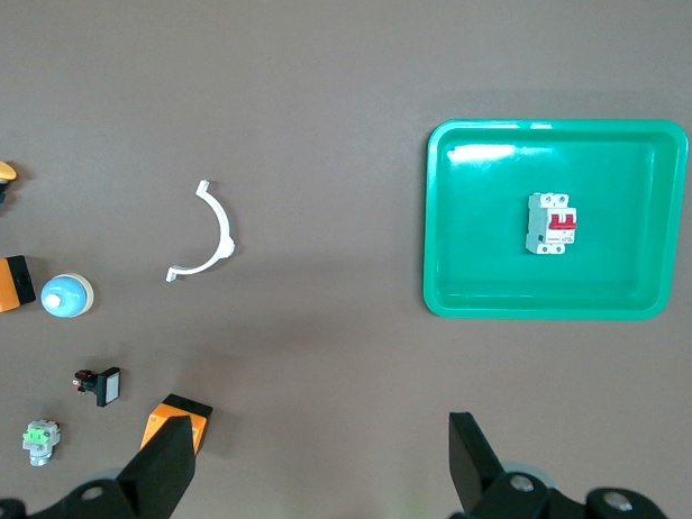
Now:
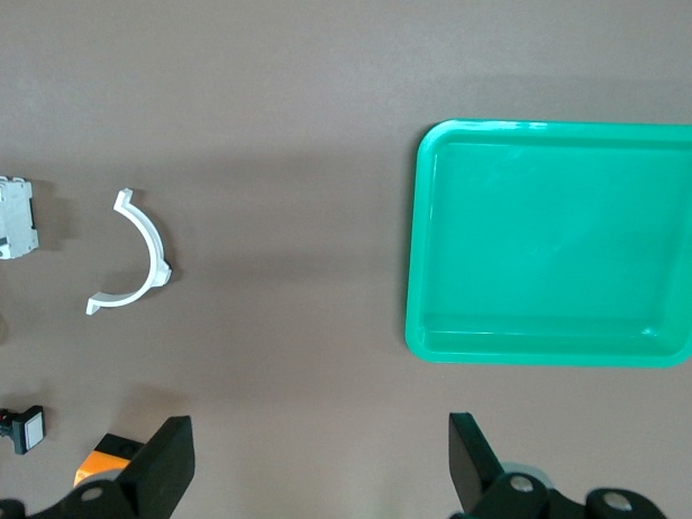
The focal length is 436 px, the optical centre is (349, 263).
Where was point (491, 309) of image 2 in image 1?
[493, 275]
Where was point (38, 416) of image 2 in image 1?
[116, 375]
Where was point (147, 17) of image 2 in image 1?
[230, 55]
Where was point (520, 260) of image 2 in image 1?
[514, 232]
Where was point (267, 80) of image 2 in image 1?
[315, 96]
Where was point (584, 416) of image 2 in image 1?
[581, 373]
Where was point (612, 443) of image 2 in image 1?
[609, 399]
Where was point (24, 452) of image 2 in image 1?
[104, 404]
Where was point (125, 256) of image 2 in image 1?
[199, 234]
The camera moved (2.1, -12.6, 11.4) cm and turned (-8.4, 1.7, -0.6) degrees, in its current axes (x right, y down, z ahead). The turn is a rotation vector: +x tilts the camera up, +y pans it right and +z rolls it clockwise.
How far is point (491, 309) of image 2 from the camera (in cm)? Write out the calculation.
Same point in image 1: (493, 275)
Lens distortion: small
With the camera's turn undone = (493, 275) rotated by (8.4, -1.7, 0.6) degrees = (480, 212)
Shift in y = 212 - 309 = -97 px
Pixels from centre = 212 - 263 = -51 px
Depth = (focal length × move down - pixels from centre × move ahead) / shift = (436 × (-12.6) - (-51) × 11.4) / (-97) = (-5493.6 - (-581.4)) / (-97) = -4912.2 / (-97) = 50.6 cm
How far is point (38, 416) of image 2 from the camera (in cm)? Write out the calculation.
Same point in image 1: (116, 375)
Lens distortion: small
With the camera's turn undone = (116, 375) rotated by (8.4, -1.7, 0.6) degrees = (105, 308)
Shift in y = 308 - 416 = -108 px
Pixels from centre = 308 - 263 = 45 px
Depth = (focal length × move down - pixels from centre × move ahead) / shift = (436 × (-12.6) - 45 × 11.4) / (-108) = (-5493.6 - 513) / (-108) = -6006.6 / (-108) = 55.6 cm
